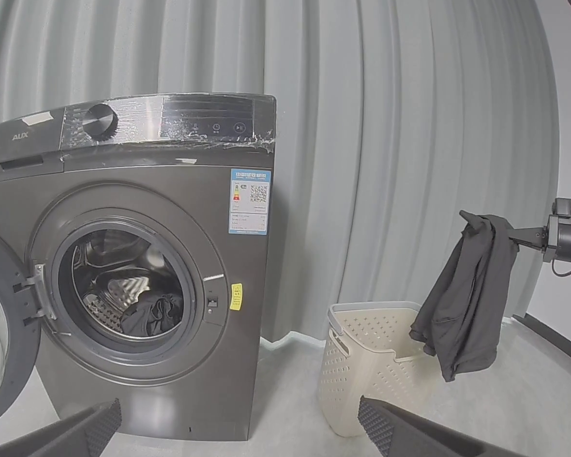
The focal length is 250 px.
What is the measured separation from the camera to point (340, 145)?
3.349 ft

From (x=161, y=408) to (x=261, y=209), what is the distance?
53.7 cm

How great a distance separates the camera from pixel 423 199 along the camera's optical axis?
44.34 inches

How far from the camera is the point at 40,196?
1.118 ft

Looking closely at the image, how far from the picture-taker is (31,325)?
0.32 m

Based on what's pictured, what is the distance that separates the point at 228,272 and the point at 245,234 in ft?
0.25

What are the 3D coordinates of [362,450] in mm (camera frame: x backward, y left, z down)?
(-564, -264, 632)

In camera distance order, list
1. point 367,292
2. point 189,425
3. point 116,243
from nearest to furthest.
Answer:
point 189,425 < point 116,243 < point 367,292

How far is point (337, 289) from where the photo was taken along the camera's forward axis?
1.10 meters

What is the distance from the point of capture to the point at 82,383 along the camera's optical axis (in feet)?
1.35

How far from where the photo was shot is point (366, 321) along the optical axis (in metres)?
0.81

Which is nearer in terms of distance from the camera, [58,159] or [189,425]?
[58,159]

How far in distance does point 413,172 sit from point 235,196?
988 mm

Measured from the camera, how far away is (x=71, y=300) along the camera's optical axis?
0.42 metres

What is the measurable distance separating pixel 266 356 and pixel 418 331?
706mm

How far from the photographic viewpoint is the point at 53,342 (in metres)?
0.38

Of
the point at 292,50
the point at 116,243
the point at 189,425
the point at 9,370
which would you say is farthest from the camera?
the point at 292,50

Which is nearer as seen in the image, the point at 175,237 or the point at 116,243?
the point at 175,237

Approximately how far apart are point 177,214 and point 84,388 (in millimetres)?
519

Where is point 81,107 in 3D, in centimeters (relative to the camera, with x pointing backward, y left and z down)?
(-34.1, 34.1, -23.4)

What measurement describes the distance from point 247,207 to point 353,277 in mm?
857

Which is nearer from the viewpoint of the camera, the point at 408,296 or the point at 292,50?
the point at 292,50

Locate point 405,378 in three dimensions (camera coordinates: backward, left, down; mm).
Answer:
(-596, -350, 390)
